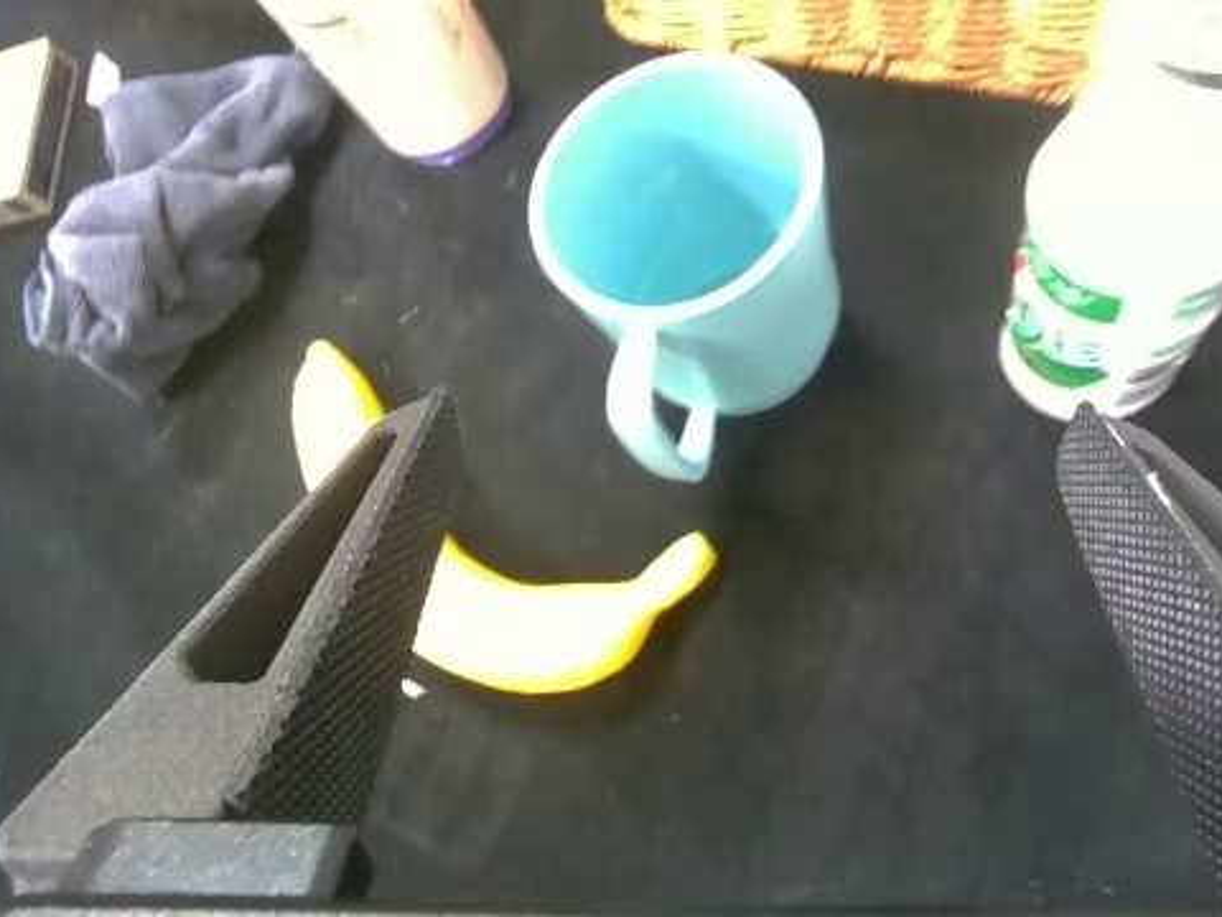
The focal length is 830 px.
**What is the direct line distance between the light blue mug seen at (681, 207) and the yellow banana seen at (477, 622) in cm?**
14.8 cm

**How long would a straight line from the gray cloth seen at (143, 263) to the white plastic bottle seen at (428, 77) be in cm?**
13.0 cm

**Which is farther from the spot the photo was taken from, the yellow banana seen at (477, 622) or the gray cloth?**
the gray cloth

